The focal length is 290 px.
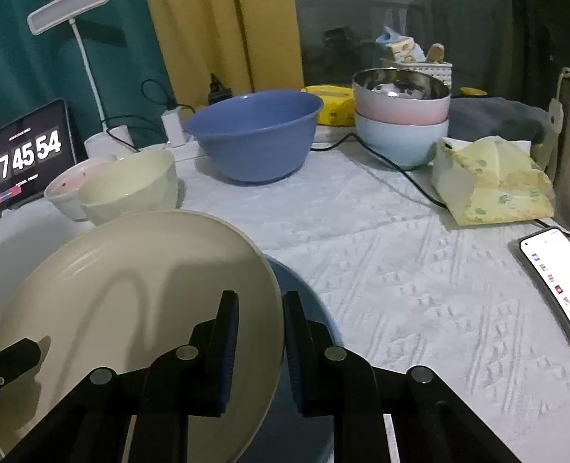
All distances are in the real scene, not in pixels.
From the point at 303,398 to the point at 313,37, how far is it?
2.768 feet

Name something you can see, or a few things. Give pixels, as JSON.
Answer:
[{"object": "blue plate", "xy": [309, 305]}]

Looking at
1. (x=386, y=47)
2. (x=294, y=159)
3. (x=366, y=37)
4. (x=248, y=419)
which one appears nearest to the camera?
(x=248, y=419)

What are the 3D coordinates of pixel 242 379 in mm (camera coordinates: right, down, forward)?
(-18, 66, 115)

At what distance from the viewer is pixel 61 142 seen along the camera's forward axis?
400 mm

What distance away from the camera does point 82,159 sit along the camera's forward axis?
45.5cm

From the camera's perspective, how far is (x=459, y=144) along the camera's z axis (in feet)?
0.765

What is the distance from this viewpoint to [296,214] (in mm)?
282

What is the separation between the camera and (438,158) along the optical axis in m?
0.258

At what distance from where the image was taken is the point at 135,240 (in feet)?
0.609

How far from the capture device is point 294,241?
0.250 meters

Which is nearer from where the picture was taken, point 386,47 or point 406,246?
point 406,246

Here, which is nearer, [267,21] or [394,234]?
[394,234]

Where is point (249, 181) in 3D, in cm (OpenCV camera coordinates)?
(-4.1, -5.8, 32.6)

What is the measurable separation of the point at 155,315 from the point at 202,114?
0.276m

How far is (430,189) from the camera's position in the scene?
282mm

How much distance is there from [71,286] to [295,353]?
17.6 cm

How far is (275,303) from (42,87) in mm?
668
